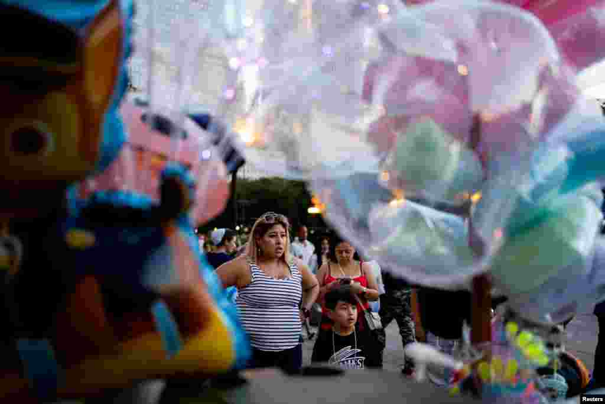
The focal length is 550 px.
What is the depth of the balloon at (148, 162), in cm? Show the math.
Edge pixels: (85, 180), (220, 212)
Actual span ≈ 24.2 cm
Span in pixels = √((220 − 85)² + (212 − 180)²) = 139 px
Distance from the camera = focal length × actual span ÷ span in pixels = 550 × 24.2 ÷ 139 = 95.8 cm
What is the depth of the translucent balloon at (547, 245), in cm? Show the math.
Edge pixels: (490, 272), (604, 237)
Actual span ≈ 23.9 cm
Span in pixels = √((604 − 490)² + (272 − 237)²) = 119 px
Distance from the camera = focal length × actual span ÷ span in pixels = 550 × 23.9 ÷ 119 = 110.5 cm
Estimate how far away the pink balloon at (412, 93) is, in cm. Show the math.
Edge pixels: (364, 97), (468, 97)
Actual span ≈ 21.5 cm
Span in pixels = 468 − 364 = 104 px
Distance from the camera = focal length × actual span ÷ span in pixels = 550 × 21.5 ÷ 104 = 113.7 cm
